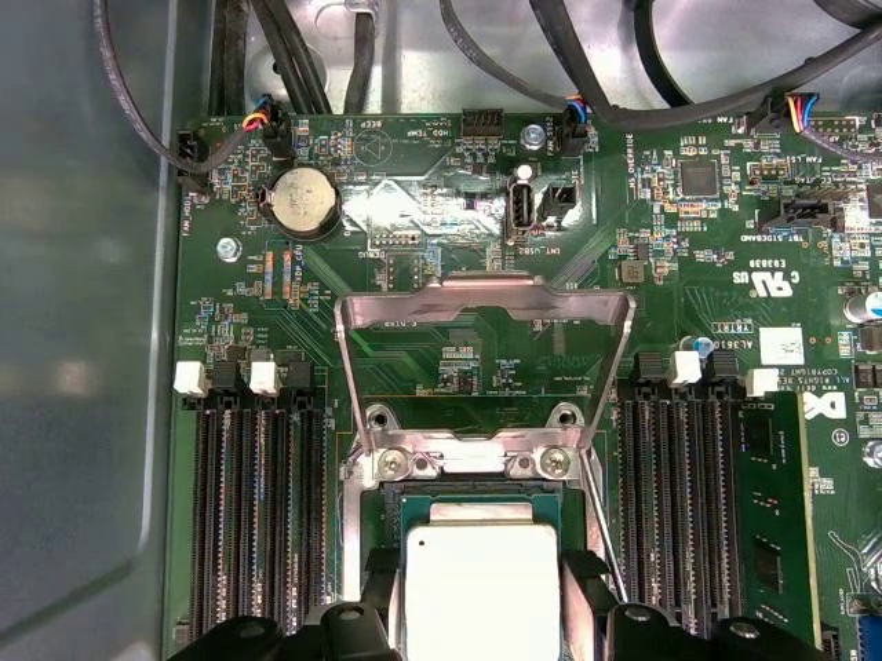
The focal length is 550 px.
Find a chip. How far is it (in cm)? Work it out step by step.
Position in the image: (699, 182)
Edge pixels: (681, 178), (717, 178)
Apparent size = 717 - 681 = 36 px
Actual size ≈ 1.1 cm
Distance from the camera = focal length * actual size / apparent size = 550 * 1.1 / 36 = 16.8 cm
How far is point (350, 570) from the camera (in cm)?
15.7
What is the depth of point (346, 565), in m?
0.16
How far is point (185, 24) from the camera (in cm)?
17.5
